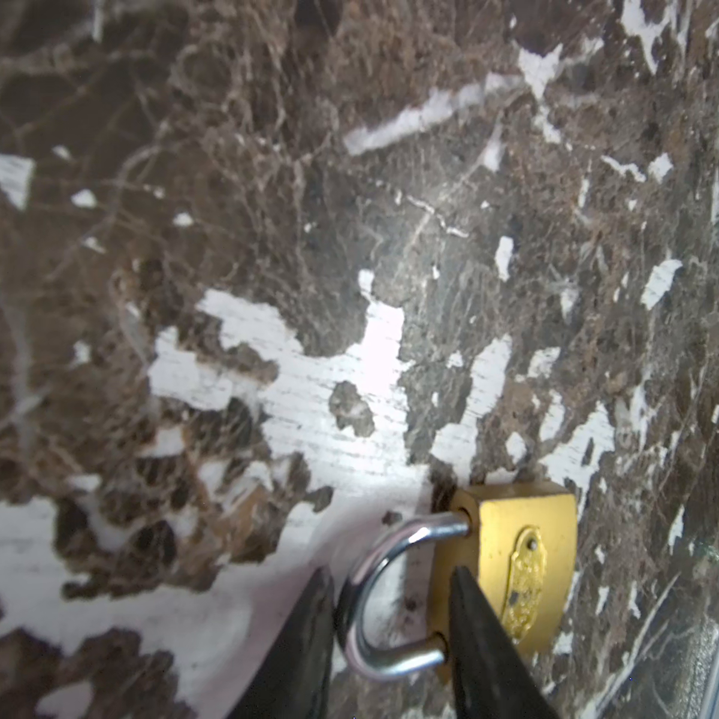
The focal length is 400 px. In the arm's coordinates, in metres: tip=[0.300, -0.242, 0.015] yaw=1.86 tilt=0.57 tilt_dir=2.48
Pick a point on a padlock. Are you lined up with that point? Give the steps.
Padlock: pixel (506, 528)
Spot straight below the gripper: (379, 584)
Error right in the image: about 0.034 m
Error up in the image: about 0.009 m
Image right, in the arm's axes = (cos(yaw), sin(yaw)) = (cos(1.86), sin(1.86)) = (-0.285, 0.958)
Image up, in the arm's axes = (-sin(yaw), cos(yaw)) = (-0.958, -0.285)
Move = error right * image right + error up * image up = 0.034 * (-0.285, 0.958) + 0.009 * (-0.958, -0.285) = (-0.018, 0.030) m
Goal = tip + move = (0.300, -0.242) + (-0.018, 0.030) = (0.282, -0.212) m
Length of the move = sqrt((-0.018)^2 + 0.030^2) = 0.035 m
Lined up (within 0.02 m)? 0.035 >= 0.02, so no
